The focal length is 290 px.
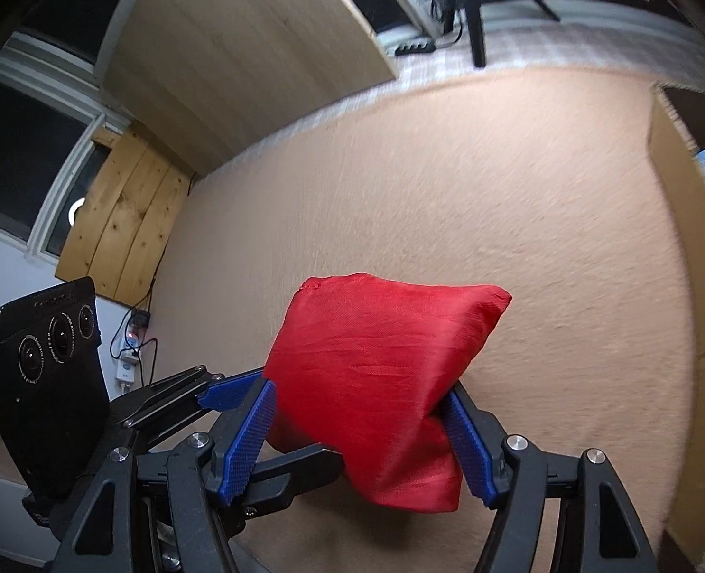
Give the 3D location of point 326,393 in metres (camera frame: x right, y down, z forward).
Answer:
(-0.011, 0.046, 0.120)

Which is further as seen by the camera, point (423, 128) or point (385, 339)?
point (423, 128)

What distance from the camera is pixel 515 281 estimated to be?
0.159m

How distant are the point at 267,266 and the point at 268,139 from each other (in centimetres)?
29.6

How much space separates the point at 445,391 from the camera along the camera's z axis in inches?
3.93

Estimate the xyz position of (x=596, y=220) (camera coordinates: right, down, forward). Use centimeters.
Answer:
(15.5, -4.5, 13.5)

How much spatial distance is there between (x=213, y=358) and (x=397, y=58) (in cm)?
49.5

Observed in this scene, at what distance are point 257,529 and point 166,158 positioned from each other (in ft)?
2.751

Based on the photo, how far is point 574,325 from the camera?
129 mm

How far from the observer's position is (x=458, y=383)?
105 mm

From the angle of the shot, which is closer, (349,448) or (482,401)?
(349,448)

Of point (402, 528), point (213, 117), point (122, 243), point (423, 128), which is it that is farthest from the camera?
point (122, 243)

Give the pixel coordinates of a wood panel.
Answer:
(240, 57)

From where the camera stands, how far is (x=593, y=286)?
128 millimetres

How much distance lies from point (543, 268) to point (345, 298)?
0.122m

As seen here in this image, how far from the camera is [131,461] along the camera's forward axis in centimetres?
5.4

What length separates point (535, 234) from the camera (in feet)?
0.524

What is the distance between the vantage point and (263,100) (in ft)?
1.311
